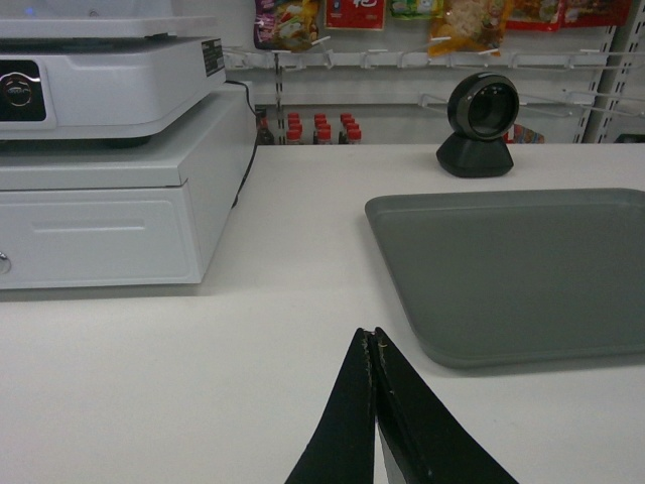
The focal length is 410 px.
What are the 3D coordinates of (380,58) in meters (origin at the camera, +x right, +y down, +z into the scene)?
(0.144, -0.510, 1.093)

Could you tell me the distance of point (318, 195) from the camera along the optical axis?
53.0 centimetres

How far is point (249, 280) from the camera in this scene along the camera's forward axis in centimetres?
35.6

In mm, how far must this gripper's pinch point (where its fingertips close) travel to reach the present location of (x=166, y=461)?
171

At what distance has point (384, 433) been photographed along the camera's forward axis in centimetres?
8.7

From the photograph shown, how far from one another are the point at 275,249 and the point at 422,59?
2.996 ft

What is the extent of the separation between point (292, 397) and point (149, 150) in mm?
209

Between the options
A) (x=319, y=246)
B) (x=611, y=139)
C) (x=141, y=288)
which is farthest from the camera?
(x=611, y=139)

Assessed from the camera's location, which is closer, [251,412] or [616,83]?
[251,412]

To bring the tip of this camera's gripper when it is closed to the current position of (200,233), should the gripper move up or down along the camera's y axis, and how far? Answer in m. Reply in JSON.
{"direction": "up", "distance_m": 0.034}

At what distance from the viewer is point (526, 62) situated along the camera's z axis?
3.617 ft

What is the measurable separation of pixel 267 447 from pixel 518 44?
1.221 m

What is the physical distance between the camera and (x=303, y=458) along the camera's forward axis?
6.3 cm

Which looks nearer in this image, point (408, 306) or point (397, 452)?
point (397, 452)

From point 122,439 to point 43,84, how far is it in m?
0.223

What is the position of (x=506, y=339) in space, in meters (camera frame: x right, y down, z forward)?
(0.127, 0.066, 0.285)

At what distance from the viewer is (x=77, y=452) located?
21.6cm

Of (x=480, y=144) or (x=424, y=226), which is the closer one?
(x=424, y=226)

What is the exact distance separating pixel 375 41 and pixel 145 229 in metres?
0.983

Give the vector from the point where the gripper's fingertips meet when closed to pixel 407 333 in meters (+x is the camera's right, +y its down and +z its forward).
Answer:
(0.050, 0.040, 0.195)

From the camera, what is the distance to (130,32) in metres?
0.270

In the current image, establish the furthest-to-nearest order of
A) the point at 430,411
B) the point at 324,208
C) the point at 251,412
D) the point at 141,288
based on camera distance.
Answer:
the point at 324,208
the point at 141,288
the point at 251,412
the point at 430,411

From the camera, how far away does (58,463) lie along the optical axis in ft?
0.691

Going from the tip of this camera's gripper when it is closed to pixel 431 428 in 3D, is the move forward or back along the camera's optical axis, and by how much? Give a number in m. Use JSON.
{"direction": "back", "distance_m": 0.033}

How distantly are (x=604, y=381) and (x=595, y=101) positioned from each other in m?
1.243

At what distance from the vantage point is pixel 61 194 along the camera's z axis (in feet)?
0.932

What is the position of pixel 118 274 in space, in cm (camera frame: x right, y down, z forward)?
(-16.4, 2.2, 31.7)
